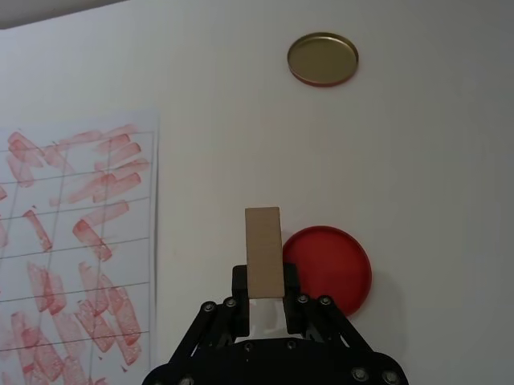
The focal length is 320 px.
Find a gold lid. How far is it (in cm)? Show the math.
Location: (322, 58)
Edges: (287, 59), (358, 59)
Apparent size = 358 - 287 = 71 px
Actual size ≈ 6.6 cm
Distance from the camera = focal length * actual size / apparent size = 320 * 6.6 / 71 = 29.7 cm
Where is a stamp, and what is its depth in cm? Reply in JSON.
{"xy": [265, 253], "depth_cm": 16.0}
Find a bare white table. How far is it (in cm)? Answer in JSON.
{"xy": [418, 161], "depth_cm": 25.0}
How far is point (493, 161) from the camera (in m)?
0.245
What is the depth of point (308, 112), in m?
0.277
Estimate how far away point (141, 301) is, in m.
0.221
